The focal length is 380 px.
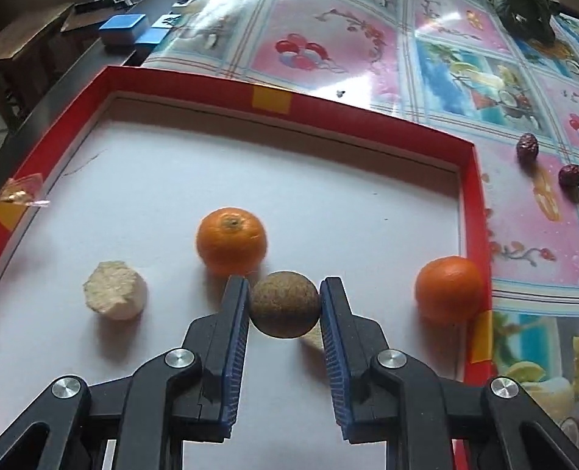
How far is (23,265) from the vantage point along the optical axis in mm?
174

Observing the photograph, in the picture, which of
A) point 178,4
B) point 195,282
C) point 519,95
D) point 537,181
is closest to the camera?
point 195,282

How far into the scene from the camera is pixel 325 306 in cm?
10.9

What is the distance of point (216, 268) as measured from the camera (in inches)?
6.63

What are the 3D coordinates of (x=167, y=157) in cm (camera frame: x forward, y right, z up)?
(22.0, -7.5, 4.7)

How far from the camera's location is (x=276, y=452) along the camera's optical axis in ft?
0.474

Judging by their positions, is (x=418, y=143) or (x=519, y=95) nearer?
(x=418, y=143)

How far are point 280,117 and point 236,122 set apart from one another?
30 mm

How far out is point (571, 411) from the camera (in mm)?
154

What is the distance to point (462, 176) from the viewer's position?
22.6 centimetres

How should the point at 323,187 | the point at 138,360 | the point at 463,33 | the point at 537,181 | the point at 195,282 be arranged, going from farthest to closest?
the point at 463,33 → the point at 537,181 → the point at 323,187 → the point at 195,282 → the point at 138,360

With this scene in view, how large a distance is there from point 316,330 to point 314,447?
5.4 cm

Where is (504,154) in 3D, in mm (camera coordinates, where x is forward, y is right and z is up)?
(256, 170, 60)

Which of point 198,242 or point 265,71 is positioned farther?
point 265,71

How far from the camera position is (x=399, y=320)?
0.593 feet

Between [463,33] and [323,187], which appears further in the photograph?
[463,33]

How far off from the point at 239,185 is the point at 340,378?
5.97 inches

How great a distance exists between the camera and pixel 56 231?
0.187 m

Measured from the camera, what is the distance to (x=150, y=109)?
24.1cm

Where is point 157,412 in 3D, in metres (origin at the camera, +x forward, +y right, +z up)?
(0.065, -0.025, -0.035)

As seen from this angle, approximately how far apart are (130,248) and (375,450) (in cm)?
15.8

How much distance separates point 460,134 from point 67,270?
0.932ft

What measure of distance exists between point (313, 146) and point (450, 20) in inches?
11.95
